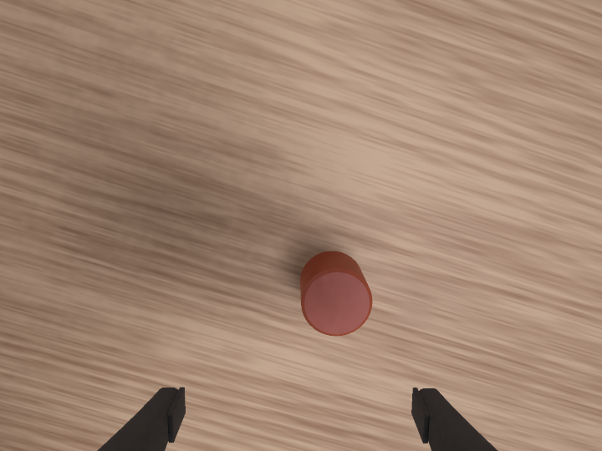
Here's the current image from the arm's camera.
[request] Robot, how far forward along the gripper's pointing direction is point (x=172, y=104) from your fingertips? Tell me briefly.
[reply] Estimated 3.8 in.
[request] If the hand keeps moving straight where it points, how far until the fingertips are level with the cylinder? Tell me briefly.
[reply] The cylinder is 2.5 in ahead.
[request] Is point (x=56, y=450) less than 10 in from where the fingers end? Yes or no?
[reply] Yes.
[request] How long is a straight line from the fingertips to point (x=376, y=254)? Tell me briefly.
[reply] About 4.2 in.
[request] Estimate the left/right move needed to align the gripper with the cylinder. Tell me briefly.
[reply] It comes to 0.6 in right.
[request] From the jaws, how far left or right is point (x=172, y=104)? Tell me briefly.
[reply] About 2.3 in left.
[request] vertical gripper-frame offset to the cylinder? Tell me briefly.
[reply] Around 0.5 in up, I think.
